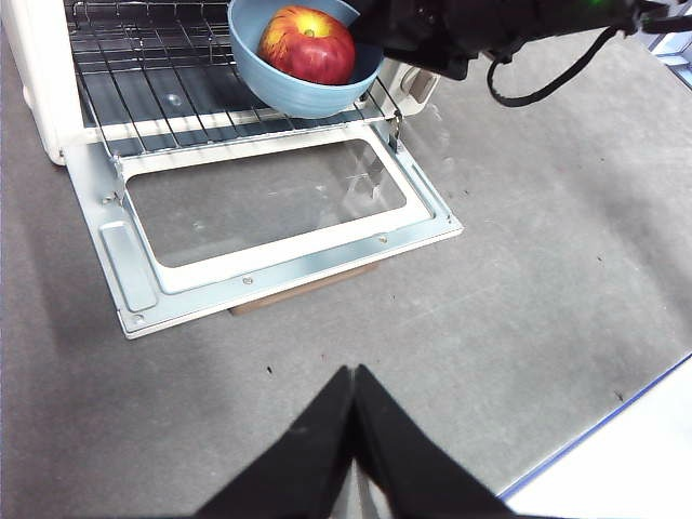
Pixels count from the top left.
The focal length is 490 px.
Query: Homework: in the wrist camera image, how far above or below the gripper axis is the blue bowl near [298, 97]? No need to be exact. Say it as you would aloud.
Result: Up by fifty-six millimetres.
Query: Along the direction of approach, how far does the blue bowl near [298, 97] lie ahead of the tips? No need to be exact. Say it as you would aloud.
Result: Two hundred seventy-six millimetres.
Query: In your own frame, how far and which ways do you need to move to touch the apple near [306, 43]? No need to be exact. Say it as you would aloud.
Result: Left by thirty-five millimetres, up by ninety-three millimetres, forward by two hundred eighty-three millimetres.
Query: Relative to the gripper, is the blue bowl near [298, 97] on the left?
Result: Yes.
